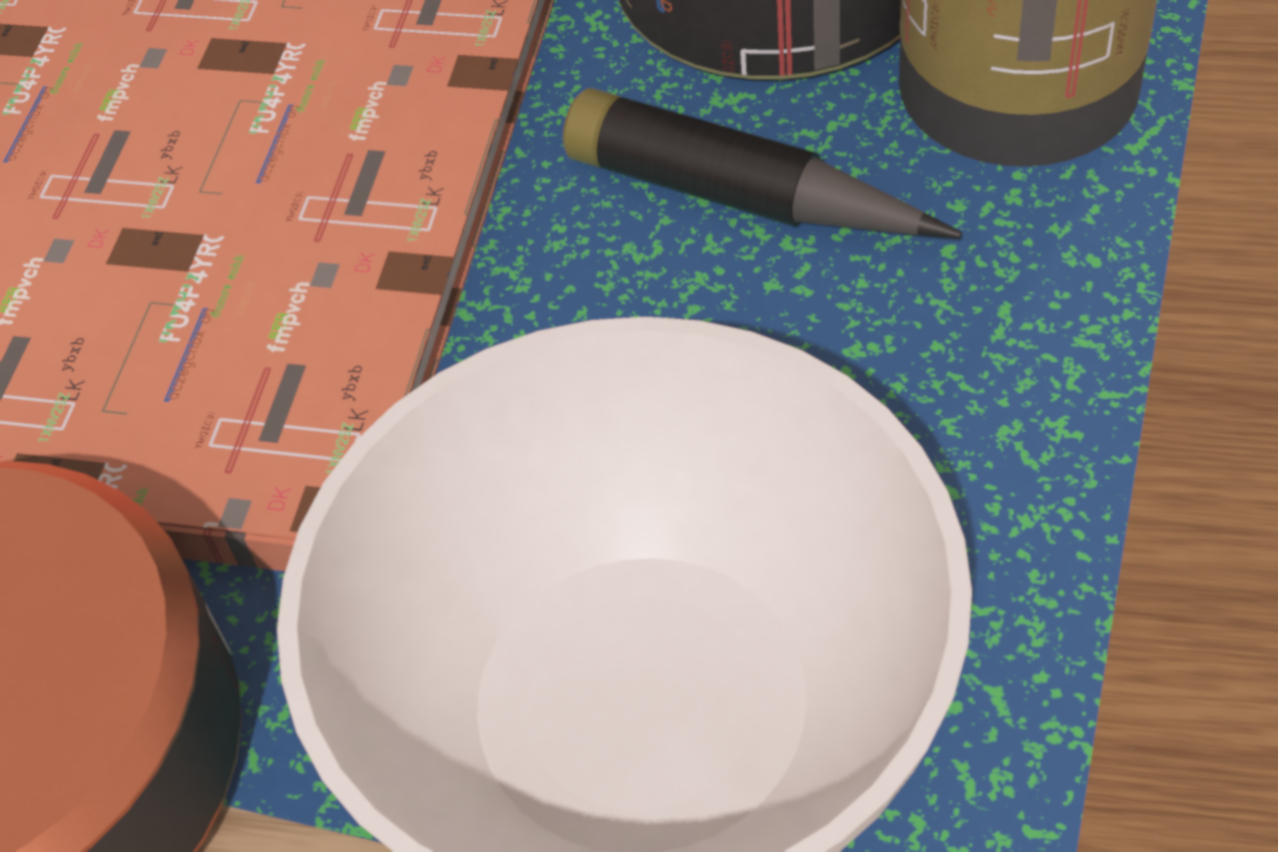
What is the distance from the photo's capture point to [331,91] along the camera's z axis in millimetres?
400

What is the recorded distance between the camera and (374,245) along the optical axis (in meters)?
0.372

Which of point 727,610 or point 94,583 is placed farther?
point 727,610

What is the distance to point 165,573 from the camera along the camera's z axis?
0.302m

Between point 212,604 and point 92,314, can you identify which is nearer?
point 212,604

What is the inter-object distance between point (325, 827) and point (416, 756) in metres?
0.023

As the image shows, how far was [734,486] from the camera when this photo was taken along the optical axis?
0.325 meters

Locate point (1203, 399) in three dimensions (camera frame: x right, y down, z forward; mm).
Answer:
(345, -16, 1135)

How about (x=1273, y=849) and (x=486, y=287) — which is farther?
(x=1273, y=849)

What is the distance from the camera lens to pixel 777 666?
1.035 feet

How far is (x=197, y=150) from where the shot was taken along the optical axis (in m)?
0.393

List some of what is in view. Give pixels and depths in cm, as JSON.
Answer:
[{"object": "marker", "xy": [731, 168], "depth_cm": 37.2}]

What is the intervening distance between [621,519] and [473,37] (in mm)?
132

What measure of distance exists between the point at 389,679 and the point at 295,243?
10.8 cm

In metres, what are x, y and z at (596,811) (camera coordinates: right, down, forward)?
(-0.007, 0.063, 0.303)

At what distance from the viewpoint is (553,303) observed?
37.3 cm

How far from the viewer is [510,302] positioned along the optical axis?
375 mm

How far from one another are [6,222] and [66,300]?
0.092ft
